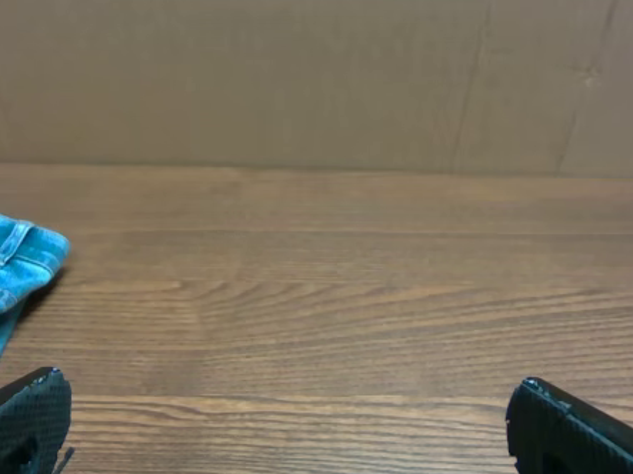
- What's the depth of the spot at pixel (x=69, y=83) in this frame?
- 54.9 cm.
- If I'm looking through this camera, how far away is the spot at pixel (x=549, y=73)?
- 57.2 cm.
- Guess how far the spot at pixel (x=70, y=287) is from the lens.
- 38.0 cm.
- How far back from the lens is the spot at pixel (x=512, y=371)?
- 33.2 cm.
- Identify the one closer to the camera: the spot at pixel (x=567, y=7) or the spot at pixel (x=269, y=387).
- The spot at pixel (x=269, y=387).
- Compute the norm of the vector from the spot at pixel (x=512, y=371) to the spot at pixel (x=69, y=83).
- 56.7 cm.
